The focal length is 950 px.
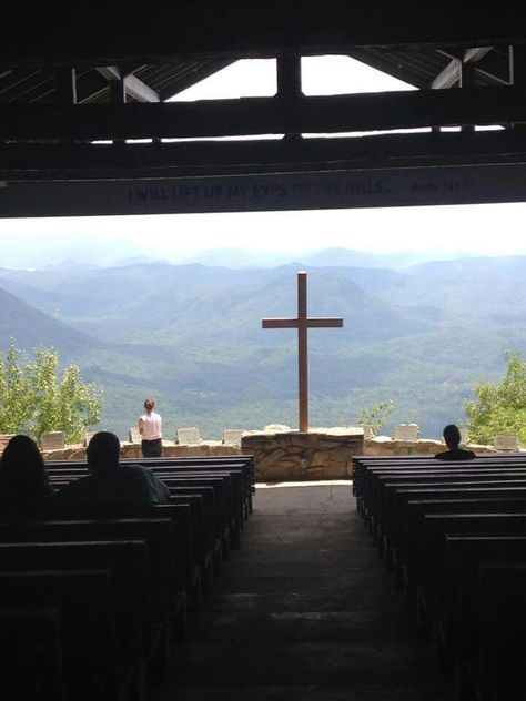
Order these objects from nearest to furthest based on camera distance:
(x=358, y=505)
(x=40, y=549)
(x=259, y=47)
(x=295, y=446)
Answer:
(x=40, y=549)
(x=259, y=47)
(x=358, y=505)
(x=295, y=446)

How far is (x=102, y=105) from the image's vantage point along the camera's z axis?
21.8 feet

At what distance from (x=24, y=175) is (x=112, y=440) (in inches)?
182

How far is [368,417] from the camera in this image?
21359 mm

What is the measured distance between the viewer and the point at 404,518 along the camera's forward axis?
4707mm

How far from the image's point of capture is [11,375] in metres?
20.8

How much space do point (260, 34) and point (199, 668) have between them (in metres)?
3.00

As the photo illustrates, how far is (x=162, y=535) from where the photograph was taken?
3.52 meters

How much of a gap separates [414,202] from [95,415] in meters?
16.5

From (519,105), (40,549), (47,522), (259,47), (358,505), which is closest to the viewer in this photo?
(40,549)

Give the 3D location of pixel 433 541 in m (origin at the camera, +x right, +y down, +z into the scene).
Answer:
(0.66, 0.74, 3.66)

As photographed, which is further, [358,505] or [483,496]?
[358,505]

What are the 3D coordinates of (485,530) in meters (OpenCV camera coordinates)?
(0.83, 0.68, 3.55)

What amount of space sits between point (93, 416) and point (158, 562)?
20.5m

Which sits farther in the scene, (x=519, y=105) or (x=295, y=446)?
(x=295, y=446)

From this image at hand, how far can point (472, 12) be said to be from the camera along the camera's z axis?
4.66 m

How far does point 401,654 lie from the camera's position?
12.4 ft

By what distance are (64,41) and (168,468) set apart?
360 cm

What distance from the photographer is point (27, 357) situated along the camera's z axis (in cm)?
2275

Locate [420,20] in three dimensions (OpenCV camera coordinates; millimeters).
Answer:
(784, -1648, 4730)

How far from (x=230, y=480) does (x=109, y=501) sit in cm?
251

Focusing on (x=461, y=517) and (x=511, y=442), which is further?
(x=511, y=442)

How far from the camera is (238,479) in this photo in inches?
282
